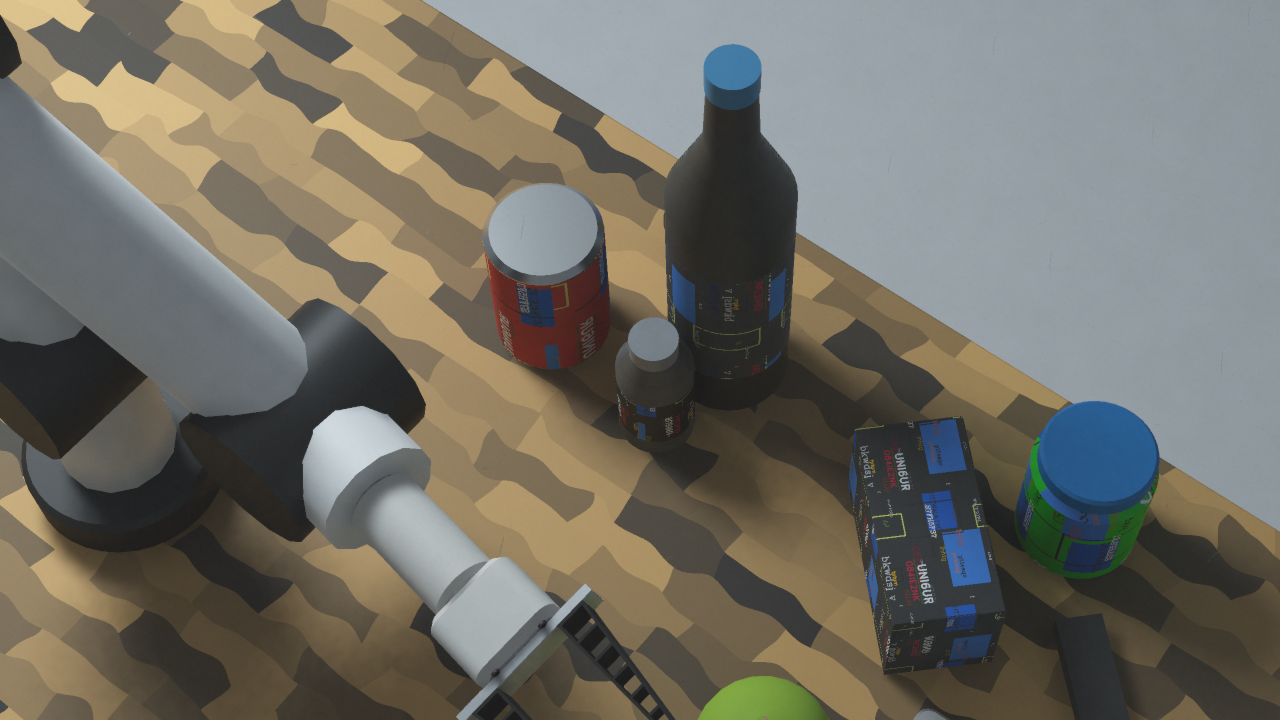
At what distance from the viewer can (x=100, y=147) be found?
145.7 centimetres

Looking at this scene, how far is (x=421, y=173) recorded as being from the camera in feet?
4.718

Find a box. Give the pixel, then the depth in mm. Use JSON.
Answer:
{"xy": [925, 545], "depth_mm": 1207}

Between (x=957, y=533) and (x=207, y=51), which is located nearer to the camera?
(x=957, y=533)

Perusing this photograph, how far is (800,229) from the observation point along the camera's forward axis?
7.447ft

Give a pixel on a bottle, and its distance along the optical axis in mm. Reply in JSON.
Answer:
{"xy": [731, 241], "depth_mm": 1175}

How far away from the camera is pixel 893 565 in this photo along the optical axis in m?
1.202

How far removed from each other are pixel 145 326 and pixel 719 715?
374 millimetres

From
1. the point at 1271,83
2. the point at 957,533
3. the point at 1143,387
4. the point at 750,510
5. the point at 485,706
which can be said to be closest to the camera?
the point at 485,706

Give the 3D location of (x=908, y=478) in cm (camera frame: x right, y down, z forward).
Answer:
(15.6, 6.9, 122.9)

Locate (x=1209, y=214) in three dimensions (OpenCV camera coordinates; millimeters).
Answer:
(608, -155, 2264)

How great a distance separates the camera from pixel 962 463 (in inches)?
48.53

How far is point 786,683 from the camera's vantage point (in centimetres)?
118.2

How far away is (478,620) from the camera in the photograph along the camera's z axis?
1.086 meters

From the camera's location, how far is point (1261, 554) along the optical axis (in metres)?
1.279

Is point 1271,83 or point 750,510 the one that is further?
point 1271,83

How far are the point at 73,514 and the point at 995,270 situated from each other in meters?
1.212

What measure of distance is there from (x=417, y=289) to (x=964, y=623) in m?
0.431

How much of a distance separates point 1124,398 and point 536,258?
3.444 ft
